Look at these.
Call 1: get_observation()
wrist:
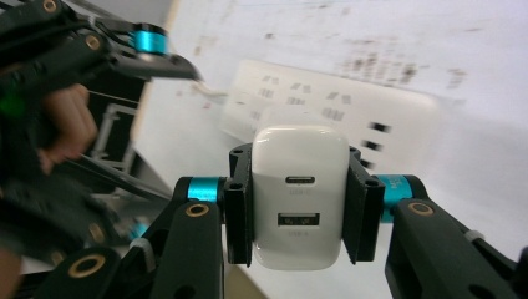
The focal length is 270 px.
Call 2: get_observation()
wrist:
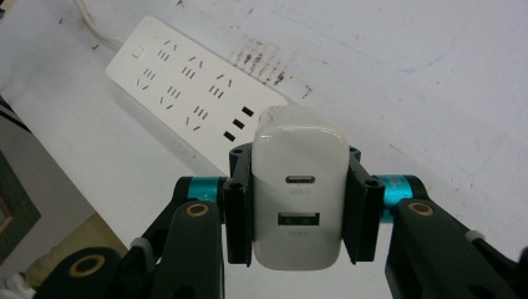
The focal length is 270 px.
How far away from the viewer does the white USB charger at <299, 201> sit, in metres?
0.086
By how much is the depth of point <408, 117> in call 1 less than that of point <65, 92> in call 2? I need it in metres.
0.188
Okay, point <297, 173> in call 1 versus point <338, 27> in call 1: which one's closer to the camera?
point <297, 173> in call 1
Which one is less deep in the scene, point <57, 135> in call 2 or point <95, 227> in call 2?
point <57, 135> in call 2
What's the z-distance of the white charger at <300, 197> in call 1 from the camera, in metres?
0.086
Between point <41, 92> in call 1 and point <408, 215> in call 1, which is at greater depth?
point <41, 92> in call 1
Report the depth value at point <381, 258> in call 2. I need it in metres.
0.213
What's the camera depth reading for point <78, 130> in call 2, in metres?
0.344
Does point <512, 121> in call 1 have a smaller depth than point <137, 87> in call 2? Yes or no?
yes
